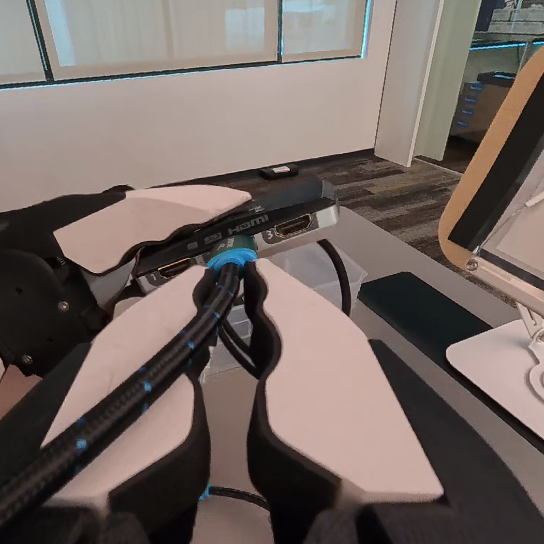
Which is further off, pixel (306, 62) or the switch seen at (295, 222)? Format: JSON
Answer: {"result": "pixel (306, 62)"}
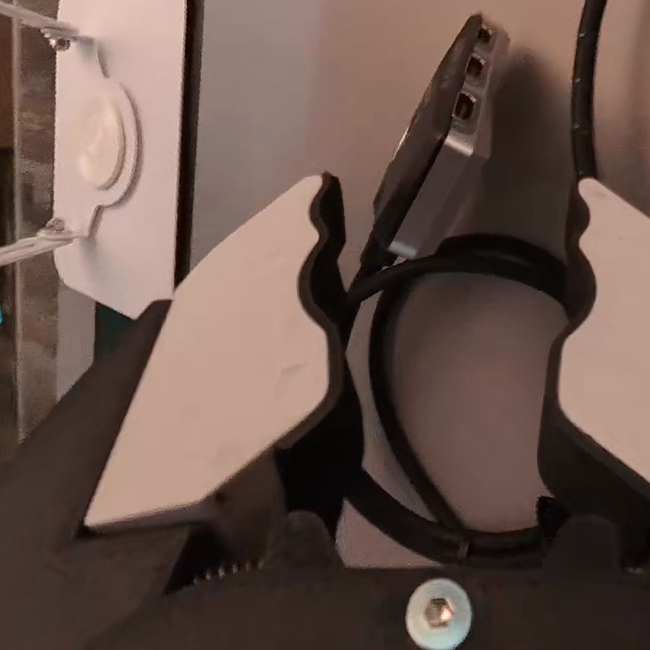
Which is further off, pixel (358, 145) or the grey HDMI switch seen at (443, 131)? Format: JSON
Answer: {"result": "pixel (358, 145)"}
